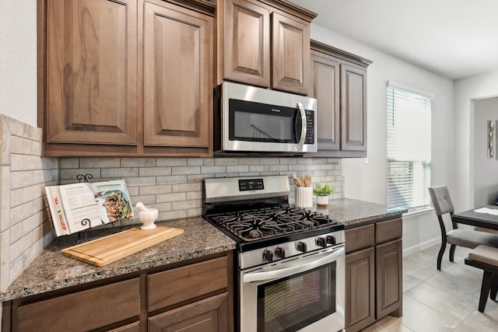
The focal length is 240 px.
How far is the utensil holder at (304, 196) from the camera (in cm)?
212.5
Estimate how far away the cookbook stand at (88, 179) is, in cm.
134.8
